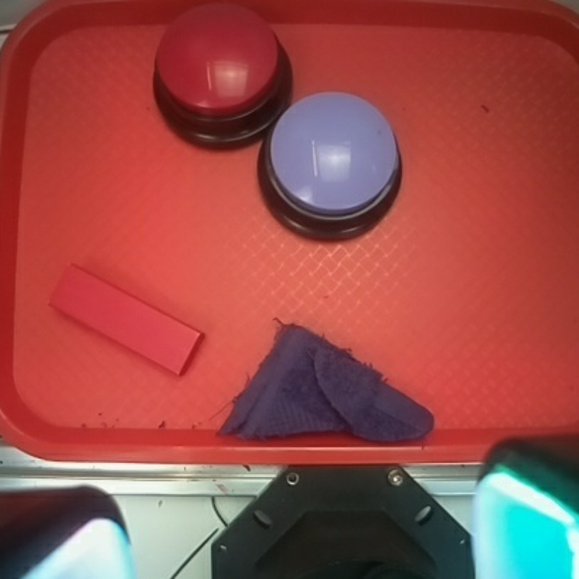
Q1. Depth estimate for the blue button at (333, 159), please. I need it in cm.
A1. 25.6 centimetres

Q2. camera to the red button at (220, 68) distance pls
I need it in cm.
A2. 25.7 centimetres

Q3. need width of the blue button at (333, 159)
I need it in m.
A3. 0.076 metres

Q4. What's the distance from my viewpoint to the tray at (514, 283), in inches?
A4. 11.3 inches

